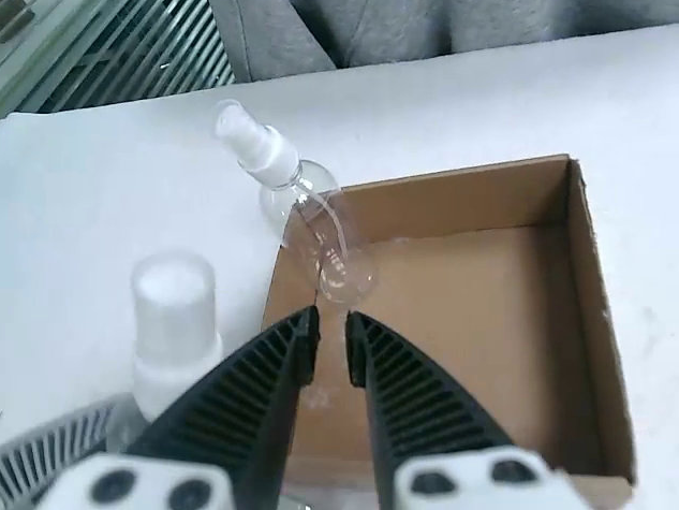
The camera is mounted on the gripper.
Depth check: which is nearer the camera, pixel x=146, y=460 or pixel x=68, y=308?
pixel x=146, y=460
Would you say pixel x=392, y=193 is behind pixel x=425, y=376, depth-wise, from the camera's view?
yes
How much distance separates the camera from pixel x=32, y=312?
about 389 mm
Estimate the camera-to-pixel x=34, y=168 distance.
about 522 mm
